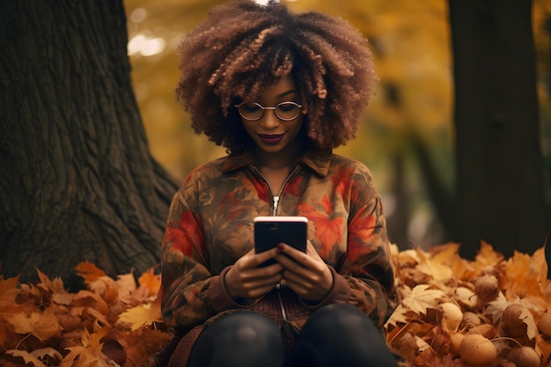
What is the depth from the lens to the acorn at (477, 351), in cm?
301.6
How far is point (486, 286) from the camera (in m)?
3.527
